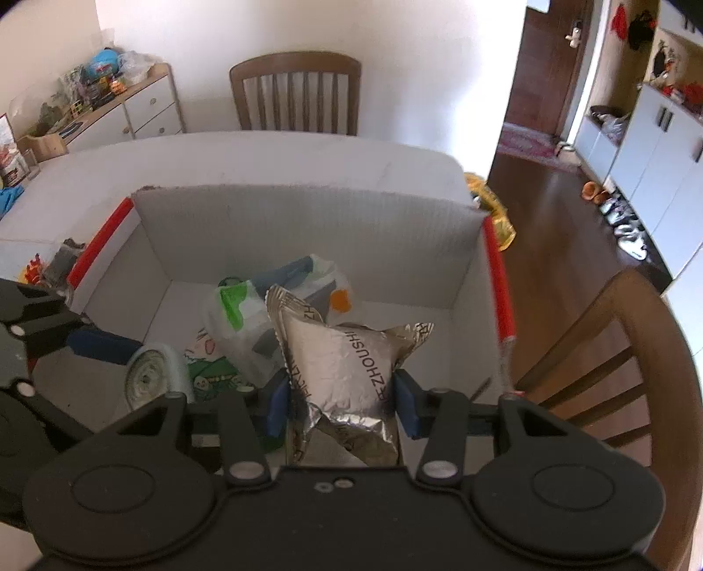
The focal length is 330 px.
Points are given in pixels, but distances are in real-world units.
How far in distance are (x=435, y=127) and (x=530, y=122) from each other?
175.4cm

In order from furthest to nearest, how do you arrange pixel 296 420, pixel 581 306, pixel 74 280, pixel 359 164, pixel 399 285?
pixel 581 306 > pixel 359 164 > pixel 399 285 > pixel 74 280 > pixel 296 420

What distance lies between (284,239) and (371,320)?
9.0cm

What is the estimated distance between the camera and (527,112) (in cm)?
196.1

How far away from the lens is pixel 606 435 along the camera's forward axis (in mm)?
775

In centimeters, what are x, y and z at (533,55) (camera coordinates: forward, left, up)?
(157.7, -135.0, 177.6)

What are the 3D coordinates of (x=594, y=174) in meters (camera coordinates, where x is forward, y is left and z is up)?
(1.674, -1.719, 0.880)

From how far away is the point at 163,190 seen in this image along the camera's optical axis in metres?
0.199

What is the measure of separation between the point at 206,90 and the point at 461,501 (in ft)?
4.258

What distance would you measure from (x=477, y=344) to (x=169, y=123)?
1268 millimetres

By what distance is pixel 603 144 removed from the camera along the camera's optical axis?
1501 millimetres

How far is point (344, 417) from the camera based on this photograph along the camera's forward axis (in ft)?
0.344

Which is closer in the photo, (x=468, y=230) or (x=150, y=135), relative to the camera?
(x=468, y=230)

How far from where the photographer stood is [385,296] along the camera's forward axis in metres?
0.257

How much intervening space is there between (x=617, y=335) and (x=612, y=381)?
0.808ft

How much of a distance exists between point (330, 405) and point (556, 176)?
2314mm

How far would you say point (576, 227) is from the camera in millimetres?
1437

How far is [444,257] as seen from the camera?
8.54 inches

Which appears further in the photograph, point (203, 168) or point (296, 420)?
point (203, 168)

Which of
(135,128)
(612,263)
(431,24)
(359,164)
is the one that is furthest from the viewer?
(612,263)

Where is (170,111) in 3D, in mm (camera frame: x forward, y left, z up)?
(934, 651, 700)

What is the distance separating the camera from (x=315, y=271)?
19.7cm

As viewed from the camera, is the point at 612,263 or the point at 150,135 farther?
the point at 612,263
